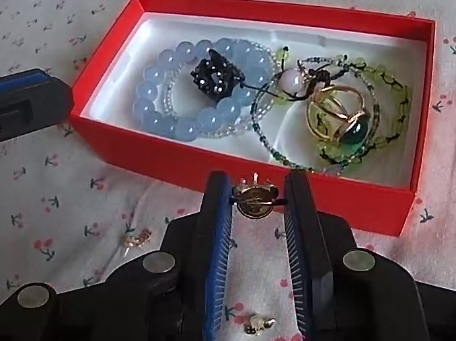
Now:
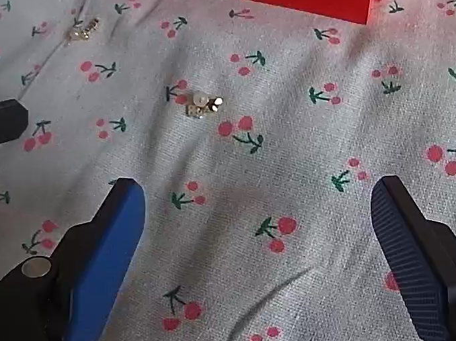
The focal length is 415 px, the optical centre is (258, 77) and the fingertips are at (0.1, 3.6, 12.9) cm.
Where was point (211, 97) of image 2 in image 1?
[266, 319]
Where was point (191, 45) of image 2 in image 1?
[243, 270]
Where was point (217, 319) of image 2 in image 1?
out of view
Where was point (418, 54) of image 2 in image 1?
[444, 269]
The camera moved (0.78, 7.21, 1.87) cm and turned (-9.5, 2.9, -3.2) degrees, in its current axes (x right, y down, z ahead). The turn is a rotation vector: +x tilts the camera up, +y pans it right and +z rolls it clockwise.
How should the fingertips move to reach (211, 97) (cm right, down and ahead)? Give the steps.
In image 1: (266, 319)
Lens distortion: too large to triangulate
Estimated depth ~ 16.3 cm
Right of the camera = (x - centre x) * depth / focal length = (211 - 258) * 16.3 / 415 = -1.8 cm
Down from the camera = (y - centre y) * depth / focal length = (97 - 77) * 16.3 / 415 = 0.8 cm
Offset = (right, down, depth) - fingertips = (-1.8, 0.8, 16.3) - (0.1, 3.6, 12.9) = (-1.9, -2.8, 3.4) cm
Would closing now pinch that exact spot? no
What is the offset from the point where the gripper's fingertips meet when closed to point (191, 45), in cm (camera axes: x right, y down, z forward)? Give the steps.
In image 1: (243, 270)
Lens distortion: too large to triangulate
Estimated depth ~ 17.7 cm
Right of the camera = (x - centre x) * depth / focal length = (191 - 258) * 17.7 / 415 = -2.9 cm
Down from the camera = (y - centre y) * depth / focal length = (45 - 77) * 17.7 / 415 = -1.4 cm
Offset = (right, down, depth) - fingertips = (-2.9, -1.4, 17.7) - (0.1, 3.6, 12.9) = (-3.0, -5.0, 4.8) cm
Would closing now pinch that exact spot? no
